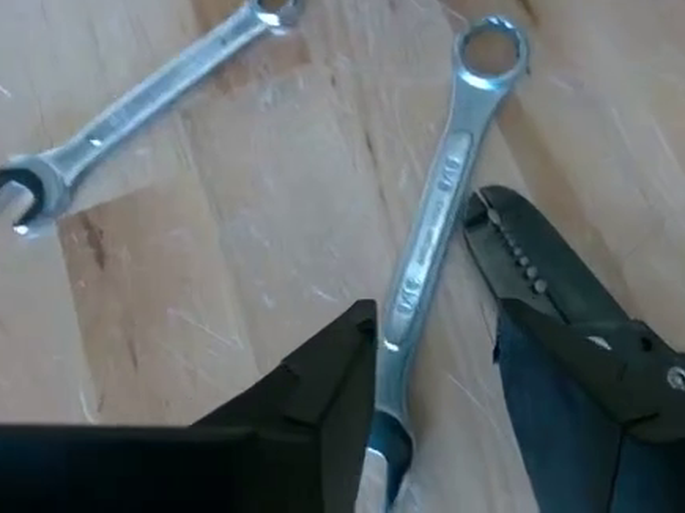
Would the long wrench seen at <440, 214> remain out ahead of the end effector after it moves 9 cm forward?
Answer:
No.
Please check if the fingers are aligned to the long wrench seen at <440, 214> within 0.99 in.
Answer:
Yes.
